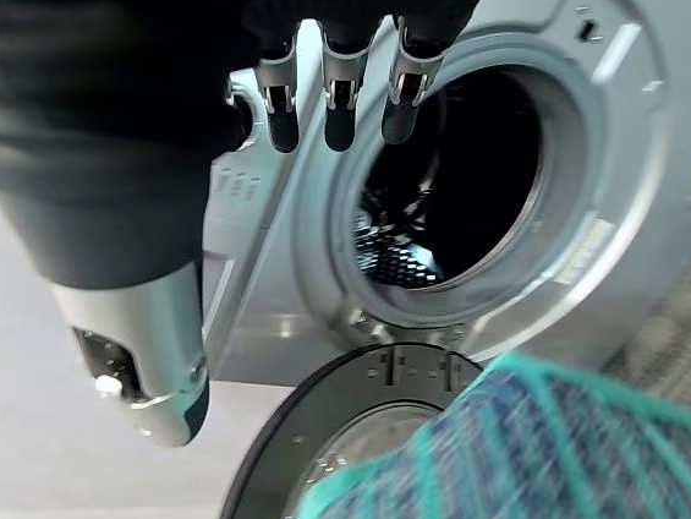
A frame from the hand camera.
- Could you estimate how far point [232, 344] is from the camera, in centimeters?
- 39.8 centimeters.
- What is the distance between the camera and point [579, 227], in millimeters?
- 508 millimeters.
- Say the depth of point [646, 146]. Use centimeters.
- 46.8 centimeters.
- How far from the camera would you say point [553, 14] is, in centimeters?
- 37.4 centimeters.
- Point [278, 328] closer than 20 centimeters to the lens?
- No.
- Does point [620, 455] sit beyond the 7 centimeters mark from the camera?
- Yes.
